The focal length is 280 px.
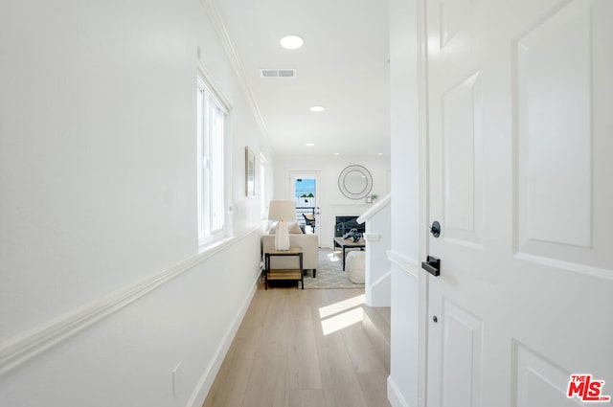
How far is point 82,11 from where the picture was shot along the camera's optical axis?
77cm

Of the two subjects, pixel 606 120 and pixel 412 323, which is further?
pixel 412 323

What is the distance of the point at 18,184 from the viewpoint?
60 centimetres

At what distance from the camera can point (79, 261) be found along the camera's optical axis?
0.76 meters

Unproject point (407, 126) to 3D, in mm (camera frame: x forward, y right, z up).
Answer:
(1461, 522, 396)

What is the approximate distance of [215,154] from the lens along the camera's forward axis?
7.99 feet

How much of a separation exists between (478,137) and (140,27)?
128 cm

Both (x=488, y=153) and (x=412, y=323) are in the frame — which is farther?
(x=412, y=323)

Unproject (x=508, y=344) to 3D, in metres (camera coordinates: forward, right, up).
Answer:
(0.79, 0.56, -0.39)

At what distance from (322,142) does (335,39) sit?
153 inches

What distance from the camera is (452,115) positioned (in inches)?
42.1

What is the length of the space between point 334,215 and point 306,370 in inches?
237

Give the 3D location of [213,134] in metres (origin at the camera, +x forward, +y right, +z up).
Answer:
(2.34, -0.77, 0.57)

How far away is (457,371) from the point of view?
3.35ft

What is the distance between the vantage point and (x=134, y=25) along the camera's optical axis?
3.37ft

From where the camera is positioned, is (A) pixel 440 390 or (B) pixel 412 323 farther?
(B) pixel 412 323

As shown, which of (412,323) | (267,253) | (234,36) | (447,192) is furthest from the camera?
(267,253)

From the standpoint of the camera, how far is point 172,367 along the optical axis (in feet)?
4.35

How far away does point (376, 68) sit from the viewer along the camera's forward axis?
2.78 metres

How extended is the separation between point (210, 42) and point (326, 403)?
96.6 inches

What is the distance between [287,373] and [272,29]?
254 cm

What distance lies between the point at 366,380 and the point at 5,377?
1.88 m

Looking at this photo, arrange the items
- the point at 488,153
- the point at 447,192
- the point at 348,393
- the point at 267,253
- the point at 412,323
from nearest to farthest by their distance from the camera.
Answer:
the point at 488,153 → the point at 447,192 → the point at 412,323 → the point at 348,393 → the point at 267,253
